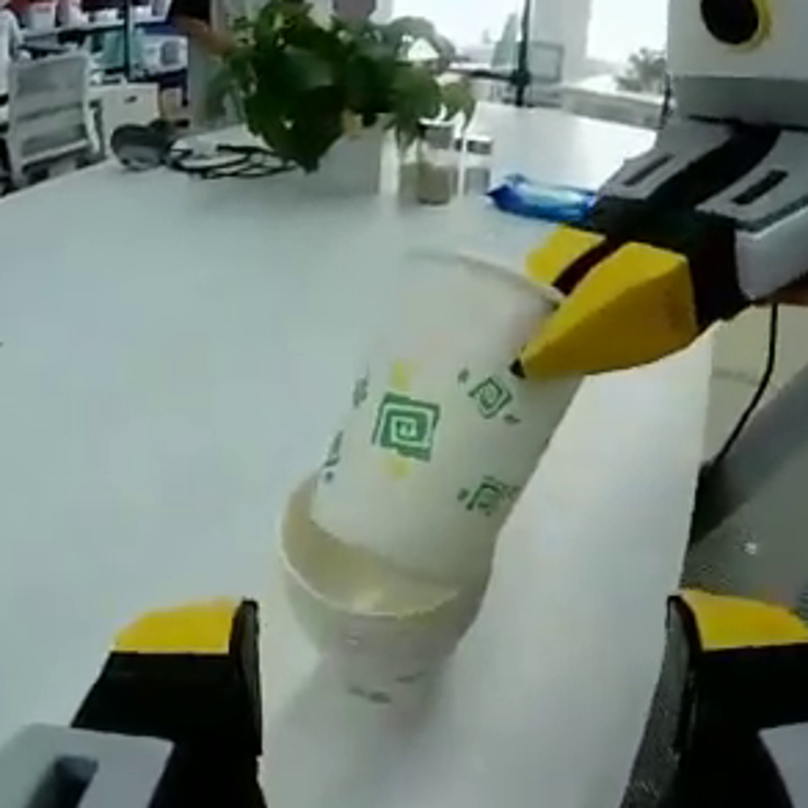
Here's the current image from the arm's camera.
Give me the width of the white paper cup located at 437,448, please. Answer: roughly 5.4cm
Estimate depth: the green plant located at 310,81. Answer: roughly 71.3cm
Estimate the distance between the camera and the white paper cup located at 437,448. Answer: roughly 14.9cm
